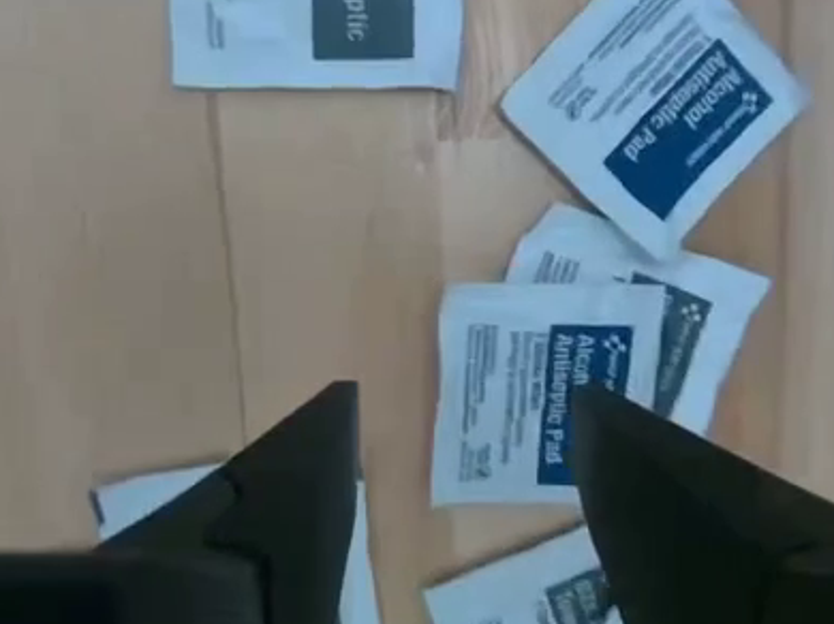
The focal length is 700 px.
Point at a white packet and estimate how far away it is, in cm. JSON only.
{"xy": [653, 99], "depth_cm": 14.5}
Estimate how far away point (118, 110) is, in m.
0.132
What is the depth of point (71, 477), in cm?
14.1
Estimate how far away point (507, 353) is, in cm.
14.8
